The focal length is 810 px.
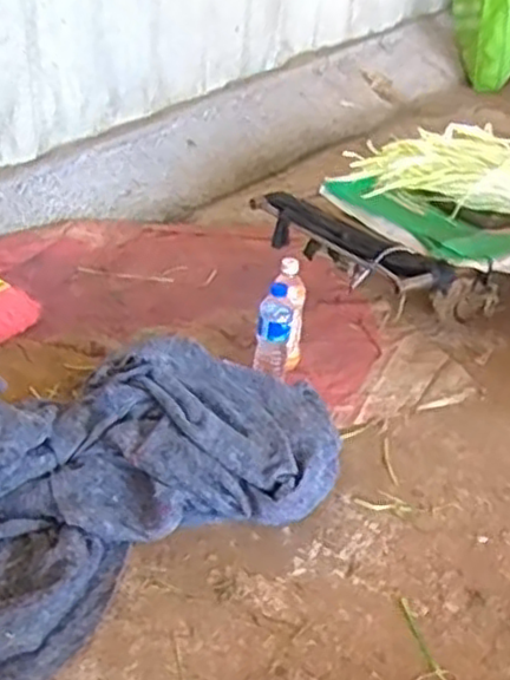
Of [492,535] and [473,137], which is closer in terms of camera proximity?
[492,535]

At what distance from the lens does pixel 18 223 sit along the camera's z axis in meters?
1.951

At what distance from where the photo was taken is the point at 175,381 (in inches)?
54.00

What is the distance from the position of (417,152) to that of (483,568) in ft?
3.803

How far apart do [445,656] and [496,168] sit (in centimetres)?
111.5

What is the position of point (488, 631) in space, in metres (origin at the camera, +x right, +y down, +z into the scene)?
(0.319, 0.401, 1.094)

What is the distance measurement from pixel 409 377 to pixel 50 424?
0.736 m

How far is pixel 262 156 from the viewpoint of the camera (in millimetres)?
2639

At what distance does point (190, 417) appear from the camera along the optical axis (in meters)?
1.300

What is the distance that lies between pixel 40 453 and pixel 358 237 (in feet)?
2.777

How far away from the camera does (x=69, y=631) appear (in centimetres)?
102.9

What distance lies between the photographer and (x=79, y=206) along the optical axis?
82.95 inches

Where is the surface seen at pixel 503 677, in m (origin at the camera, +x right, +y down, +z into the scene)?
(0.320, 0.436, 1.023)

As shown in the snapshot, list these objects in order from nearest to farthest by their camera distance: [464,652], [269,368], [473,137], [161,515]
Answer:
1. [464,652]
2. [161,515]
3. [269,368]
4. [473,137]

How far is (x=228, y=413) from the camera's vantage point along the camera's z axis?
1328 millimetres

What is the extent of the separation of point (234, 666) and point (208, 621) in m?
0.082

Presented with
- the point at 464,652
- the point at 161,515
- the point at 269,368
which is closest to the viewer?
the point at 464,652

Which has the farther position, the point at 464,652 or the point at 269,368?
the point at 269,368

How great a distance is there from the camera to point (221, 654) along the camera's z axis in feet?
3.354

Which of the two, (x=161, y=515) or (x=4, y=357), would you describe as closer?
(x=161, y=515)

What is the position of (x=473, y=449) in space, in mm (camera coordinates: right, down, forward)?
(386, 199, 1459)

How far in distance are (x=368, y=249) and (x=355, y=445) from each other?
48.5cm

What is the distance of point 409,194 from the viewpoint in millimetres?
2015
